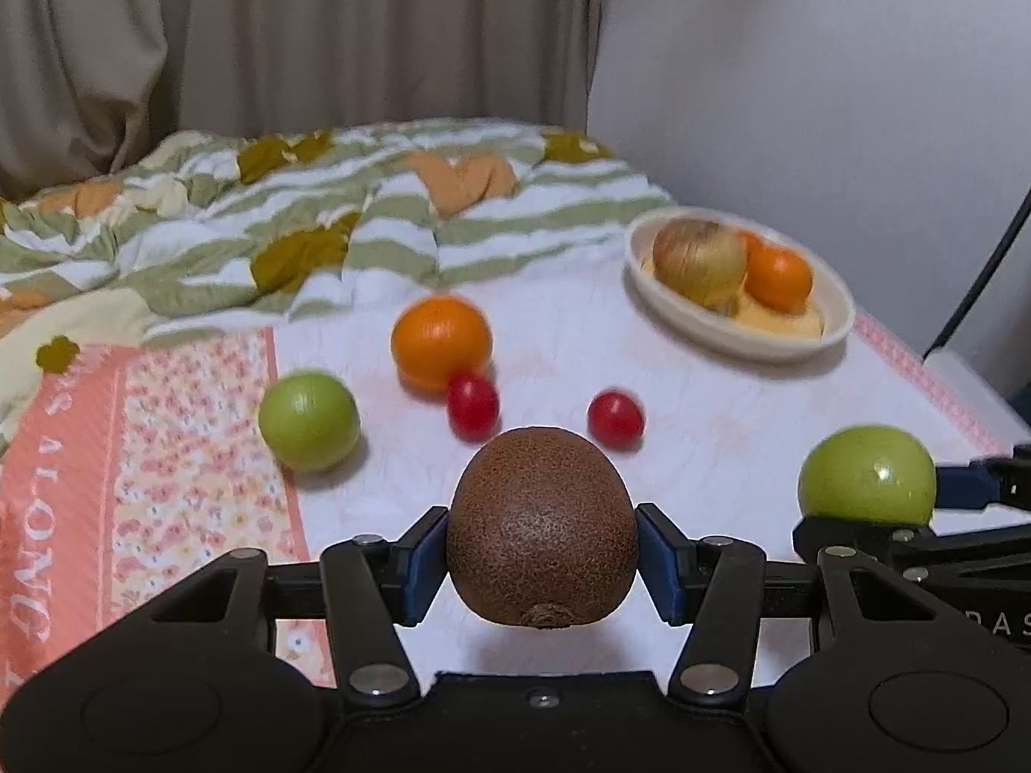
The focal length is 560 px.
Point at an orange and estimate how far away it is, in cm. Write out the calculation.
Position in the image: (442, 337)
Edge pixels: (396, 365), (485, 319)
Span in the image = √((485 − 396)² + (365 − 319)²) = 100 px
Real span ≈ 5.6 cm
Distance = focal length × real span ÷ span in the image = 560 × 5.6 ÷ 100 = 31.4 cm
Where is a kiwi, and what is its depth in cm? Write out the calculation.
Position in the image: (542, 523)
Edge pixels: (447, 527), (635, 527)
Span in the image = 635 − 447 = 188 px
Real span ≈ 4.7 cm
Distance = focal length × real span ÷ span in the image = 560 × 4.7 ÷ 188 = 14.0 cm
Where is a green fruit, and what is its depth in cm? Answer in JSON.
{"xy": [872, 472], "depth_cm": 16.6}
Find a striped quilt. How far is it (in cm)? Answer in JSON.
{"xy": [217, 235], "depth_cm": 73.3}
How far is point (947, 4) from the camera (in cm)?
53.1
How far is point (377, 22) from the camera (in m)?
1.119
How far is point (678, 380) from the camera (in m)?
0.362
